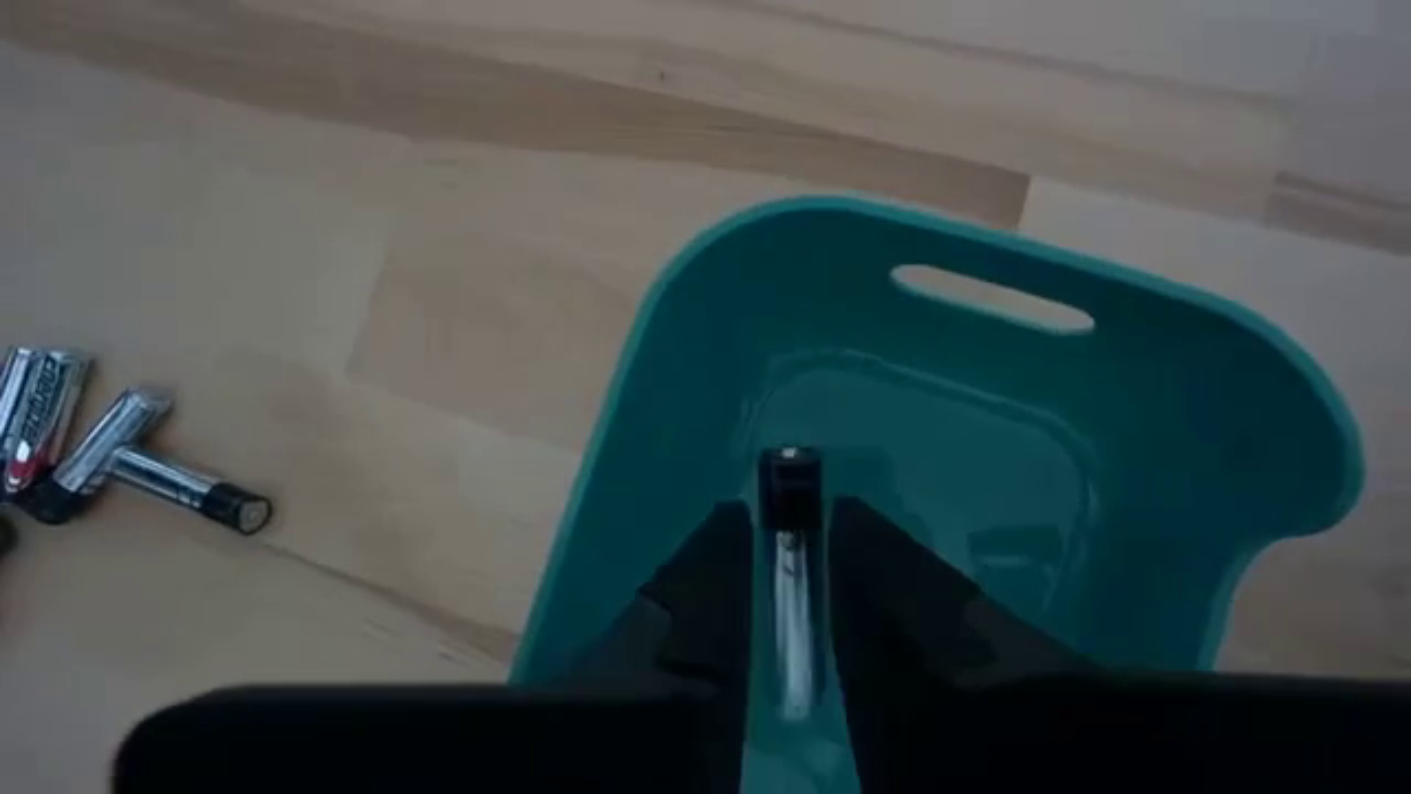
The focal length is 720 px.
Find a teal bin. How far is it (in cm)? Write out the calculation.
Position in the image: (1235, 420)
Edges: (591, 441), (1354, 426)
Apparent size = √((1354 − 591)² + (441 − 426)²) = 763 px
Physical size ≈ 10.6 cm
Depth = focal length × physical size ÷ apparent size = 720 × 10.6 ÷ 763 = 10.0 cm
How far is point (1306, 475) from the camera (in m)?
0.10
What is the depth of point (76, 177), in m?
0.21
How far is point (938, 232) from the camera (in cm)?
10.8
